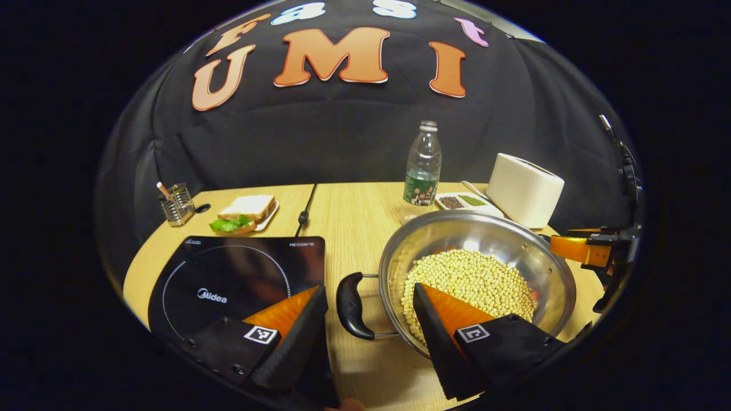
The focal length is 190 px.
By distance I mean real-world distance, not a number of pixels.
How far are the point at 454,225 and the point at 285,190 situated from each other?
18.99 inches

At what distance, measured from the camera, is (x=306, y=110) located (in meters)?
0.47

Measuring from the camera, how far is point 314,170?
0.61m

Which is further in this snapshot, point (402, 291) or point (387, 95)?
point (387, 95)

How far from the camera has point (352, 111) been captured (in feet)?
1.61

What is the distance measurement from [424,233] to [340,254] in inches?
5.53

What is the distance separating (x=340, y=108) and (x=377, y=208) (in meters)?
0.37

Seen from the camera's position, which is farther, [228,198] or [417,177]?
[228,198]

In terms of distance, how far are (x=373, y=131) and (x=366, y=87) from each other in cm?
16.8

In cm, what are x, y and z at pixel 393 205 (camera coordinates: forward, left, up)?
(45.4, -7.3, 0.8)

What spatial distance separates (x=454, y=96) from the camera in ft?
1.53

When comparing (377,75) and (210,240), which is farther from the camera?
(377,75)

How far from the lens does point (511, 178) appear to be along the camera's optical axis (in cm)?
36.1

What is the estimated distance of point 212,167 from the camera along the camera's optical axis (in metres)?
0.52

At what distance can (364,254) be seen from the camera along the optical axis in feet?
0.97

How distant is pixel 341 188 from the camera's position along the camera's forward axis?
0.54 metres

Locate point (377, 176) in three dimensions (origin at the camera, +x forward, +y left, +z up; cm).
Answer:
(64.7, -4.5, 12.8)

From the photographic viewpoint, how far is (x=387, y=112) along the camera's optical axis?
0.51m

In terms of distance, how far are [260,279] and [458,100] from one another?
76.2cm

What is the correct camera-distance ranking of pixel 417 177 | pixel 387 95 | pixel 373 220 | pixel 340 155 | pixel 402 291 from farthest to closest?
1. pixel 340 155
2. pixel 387 95
3. pixel 373 220
4. pixel 417 177
5. pixel 402 291

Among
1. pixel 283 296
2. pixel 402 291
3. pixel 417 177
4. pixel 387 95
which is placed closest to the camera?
pixel 283 296

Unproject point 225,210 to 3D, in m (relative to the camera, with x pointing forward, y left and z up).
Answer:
(0.322, 0.309, -0.007)

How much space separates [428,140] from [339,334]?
1.127ft
